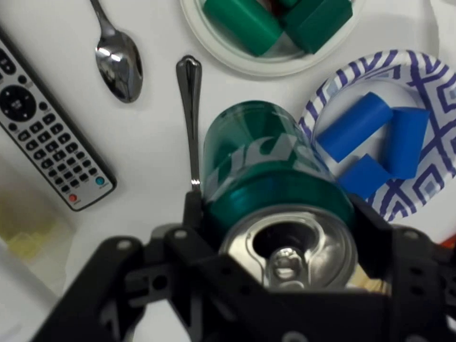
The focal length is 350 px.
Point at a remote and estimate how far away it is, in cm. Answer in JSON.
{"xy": [37, 128], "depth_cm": 28.7}
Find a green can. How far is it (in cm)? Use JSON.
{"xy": [265, 156], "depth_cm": 14.2}
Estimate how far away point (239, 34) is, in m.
0.271
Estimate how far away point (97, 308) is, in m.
0.087
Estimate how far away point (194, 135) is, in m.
0.310
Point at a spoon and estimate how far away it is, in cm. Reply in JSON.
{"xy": [120, 67], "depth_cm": 27.8}
